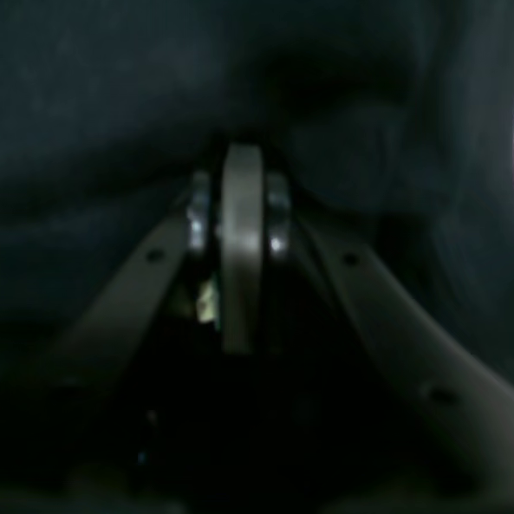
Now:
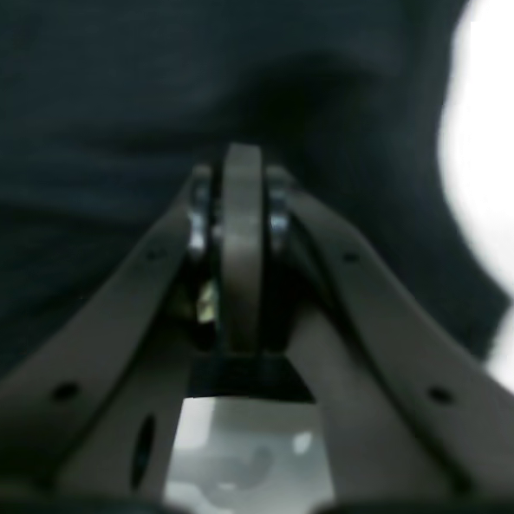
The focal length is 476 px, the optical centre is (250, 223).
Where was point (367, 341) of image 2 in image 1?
on the gripper
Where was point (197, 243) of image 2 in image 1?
on the gripper
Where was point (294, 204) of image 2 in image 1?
on the gripper
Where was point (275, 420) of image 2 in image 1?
out of view
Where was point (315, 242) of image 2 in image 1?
on the gripper
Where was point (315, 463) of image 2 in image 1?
out of view
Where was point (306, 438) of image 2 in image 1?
out of view
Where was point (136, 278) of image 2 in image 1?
on the gripper
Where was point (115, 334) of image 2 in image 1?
on the gripper
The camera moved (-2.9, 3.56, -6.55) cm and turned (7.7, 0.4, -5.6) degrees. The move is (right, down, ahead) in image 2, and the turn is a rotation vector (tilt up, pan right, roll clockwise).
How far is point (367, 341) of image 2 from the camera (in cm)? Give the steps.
Match in image 1: it moves with the camera, so can't triangulate
Depth by eye ≈ 6.6 cm
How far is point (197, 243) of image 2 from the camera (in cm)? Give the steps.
Match in image 1: it moves with the camera, so can't triangulate
Depth by eye ≈ 9.3 cm
